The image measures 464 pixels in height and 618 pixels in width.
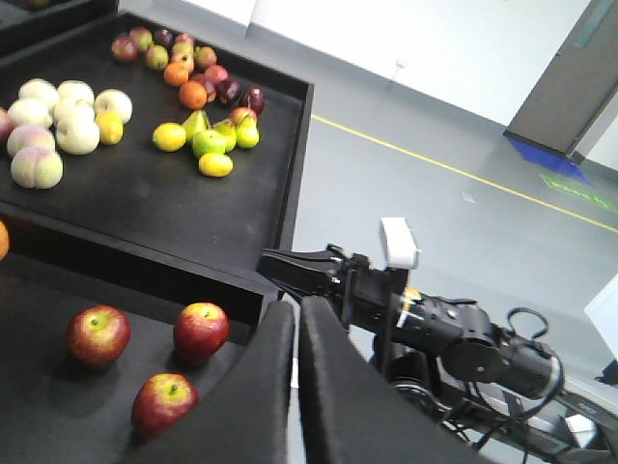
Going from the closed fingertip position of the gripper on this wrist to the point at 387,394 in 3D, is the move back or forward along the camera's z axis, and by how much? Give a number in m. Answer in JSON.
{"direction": "back", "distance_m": 0.043}

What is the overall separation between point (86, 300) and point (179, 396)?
26.9cm

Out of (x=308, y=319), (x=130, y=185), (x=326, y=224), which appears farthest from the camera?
(x=326, y=224)

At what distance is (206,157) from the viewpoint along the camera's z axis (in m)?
1.074

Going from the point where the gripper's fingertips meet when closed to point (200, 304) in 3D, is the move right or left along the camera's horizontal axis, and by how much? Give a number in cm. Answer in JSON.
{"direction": "left", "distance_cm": 14.5}

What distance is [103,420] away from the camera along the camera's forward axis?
1.954ft

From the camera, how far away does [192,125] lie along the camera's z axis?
114.4 cm

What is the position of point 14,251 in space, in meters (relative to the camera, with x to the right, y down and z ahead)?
(-0.443, 0.062, 0.753)

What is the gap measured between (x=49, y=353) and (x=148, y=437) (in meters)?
0.198

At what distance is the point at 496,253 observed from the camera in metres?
2.782

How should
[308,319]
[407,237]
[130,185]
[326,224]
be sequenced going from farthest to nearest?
[326,224] → [130,185] → [407,237] → [308,319]

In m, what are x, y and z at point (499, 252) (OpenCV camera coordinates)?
(1.151, 0.236, 2.801)

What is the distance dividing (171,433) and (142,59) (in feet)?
5.275

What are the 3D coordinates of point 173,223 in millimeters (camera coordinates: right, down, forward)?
(-239, 22, 905)

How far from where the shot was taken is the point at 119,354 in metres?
0.623

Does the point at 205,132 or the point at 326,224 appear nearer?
the point at 205,132

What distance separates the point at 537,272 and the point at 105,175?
2.523 m

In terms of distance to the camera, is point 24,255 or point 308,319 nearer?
point 308,319

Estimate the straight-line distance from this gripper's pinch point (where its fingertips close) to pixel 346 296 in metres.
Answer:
0.347

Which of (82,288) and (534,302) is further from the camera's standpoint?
(534,302)

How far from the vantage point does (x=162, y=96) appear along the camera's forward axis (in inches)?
53.42

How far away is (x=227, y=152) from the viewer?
120.3 centimetres

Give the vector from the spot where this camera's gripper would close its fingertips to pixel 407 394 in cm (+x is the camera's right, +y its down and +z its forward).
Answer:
(10.7, 15.5, 37.0)

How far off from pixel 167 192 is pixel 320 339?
928 mm

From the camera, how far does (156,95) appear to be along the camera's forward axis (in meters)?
1.352

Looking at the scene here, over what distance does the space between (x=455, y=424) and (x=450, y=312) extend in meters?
0.134

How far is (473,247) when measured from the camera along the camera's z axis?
2.750 meters
